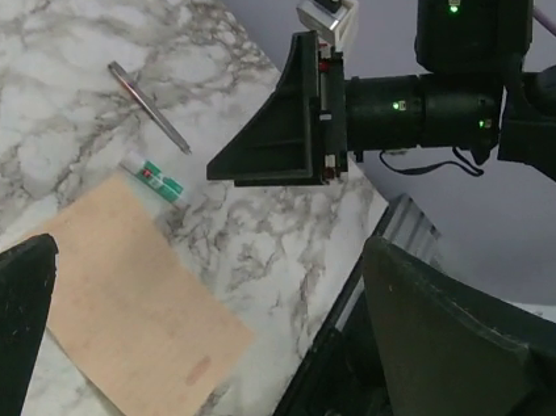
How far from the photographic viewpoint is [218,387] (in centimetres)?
49.4

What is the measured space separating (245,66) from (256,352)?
388 mm

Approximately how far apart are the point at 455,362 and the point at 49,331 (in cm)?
39.0

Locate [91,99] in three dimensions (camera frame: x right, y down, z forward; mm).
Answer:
(-196, -114, 520)

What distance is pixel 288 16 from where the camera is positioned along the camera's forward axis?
739mm

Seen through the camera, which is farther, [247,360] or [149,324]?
[247,360]

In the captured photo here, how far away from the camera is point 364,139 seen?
39.1 cm

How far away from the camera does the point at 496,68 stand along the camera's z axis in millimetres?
354

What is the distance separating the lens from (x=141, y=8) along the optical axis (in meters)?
0.620

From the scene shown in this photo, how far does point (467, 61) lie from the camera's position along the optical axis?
355 mm

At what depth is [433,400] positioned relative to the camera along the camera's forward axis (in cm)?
10.3

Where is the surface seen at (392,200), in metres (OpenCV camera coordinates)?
(0.179, -0.014, 0.836)

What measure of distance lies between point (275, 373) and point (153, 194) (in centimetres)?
22.4

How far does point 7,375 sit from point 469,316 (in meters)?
0.098

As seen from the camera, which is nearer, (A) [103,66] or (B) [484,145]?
(B) [484,145]

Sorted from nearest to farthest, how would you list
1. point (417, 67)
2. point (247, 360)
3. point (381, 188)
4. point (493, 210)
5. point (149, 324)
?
point (149, 324) < point (247, 360) < point (417, 67) < point (493, 210) < point (381, 188)

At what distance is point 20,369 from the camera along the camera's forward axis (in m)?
0.120

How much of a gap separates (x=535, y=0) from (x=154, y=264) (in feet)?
1.699

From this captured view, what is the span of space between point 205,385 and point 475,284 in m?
0.544

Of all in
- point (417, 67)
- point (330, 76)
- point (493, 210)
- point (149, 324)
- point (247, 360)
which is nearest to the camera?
point (330, 76)

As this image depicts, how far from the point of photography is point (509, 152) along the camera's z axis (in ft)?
1.189

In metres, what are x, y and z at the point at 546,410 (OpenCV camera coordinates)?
(0.033, 0.025, 0.068)

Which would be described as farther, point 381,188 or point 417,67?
point 381,188
